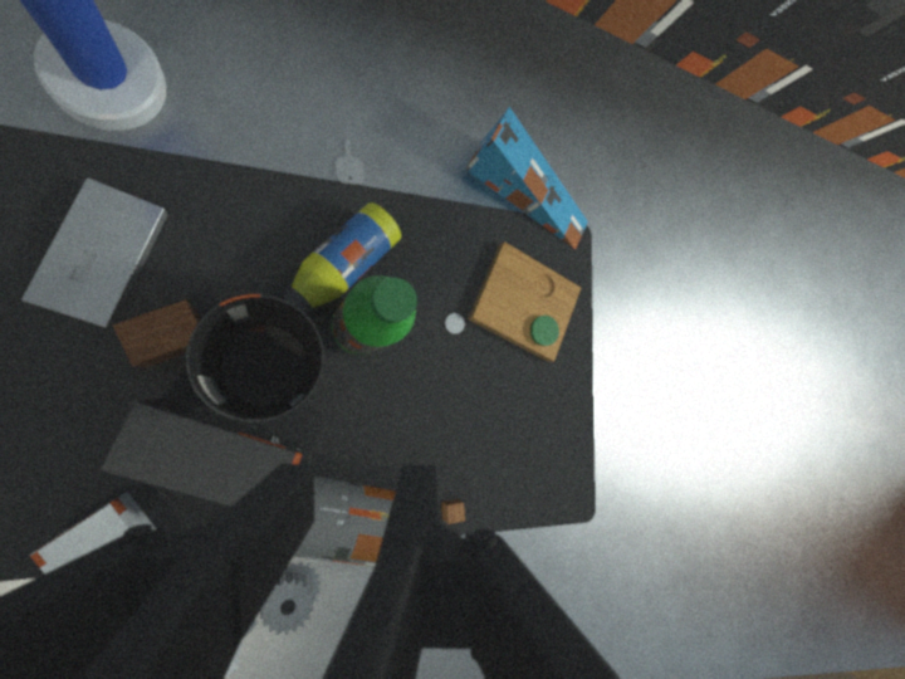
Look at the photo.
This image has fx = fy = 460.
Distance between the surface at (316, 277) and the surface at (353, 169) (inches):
5.4
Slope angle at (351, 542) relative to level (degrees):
14
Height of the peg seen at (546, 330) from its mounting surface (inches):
0.3
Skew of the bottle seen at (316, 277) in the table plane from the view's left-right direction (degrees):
47
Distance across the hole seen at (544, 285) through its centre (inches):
1.1
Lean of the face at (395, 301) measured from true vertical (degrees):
90
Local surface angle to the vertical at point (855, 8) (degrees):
0
